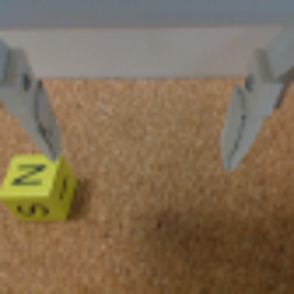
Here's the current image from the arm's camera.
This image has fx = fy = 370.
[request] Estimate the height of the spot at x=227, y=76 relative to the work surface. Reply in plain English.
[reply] It's 0.0 cm up.
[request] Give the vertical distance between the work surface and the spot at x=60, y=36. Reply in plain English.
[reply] Its height is 2.9 cm.
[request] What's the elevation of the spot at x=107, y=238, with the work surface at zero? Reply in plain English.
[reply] Its height is 0.0 cm.
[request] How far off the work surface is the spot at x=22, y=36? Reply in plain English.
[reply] Its height is 3.2 cm.
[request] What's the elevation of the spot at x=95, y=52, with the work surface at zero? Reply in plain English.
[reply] Its height is 1.7 cm.
